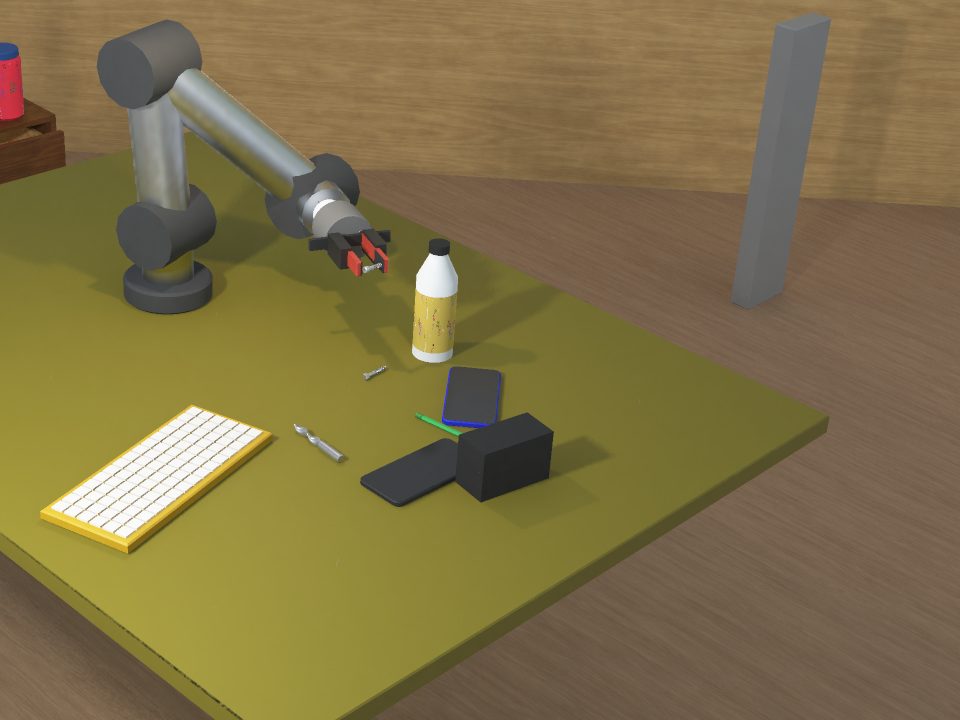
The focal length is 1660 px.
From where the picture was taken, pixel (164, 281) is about 2.46 metres away.
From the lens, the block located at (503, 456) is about 2.07 metres away.
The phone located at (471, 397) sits 2.30 metres from the camera.
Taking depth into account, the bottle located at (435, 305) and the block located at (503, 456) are 0.35 metres apart.
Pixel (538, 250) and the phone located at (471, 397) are 2.53 metres apart.
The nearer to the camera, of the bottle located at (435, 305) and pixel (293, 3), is the bottle located at (435, 305).
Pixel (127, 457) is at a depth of 2.09 metres.
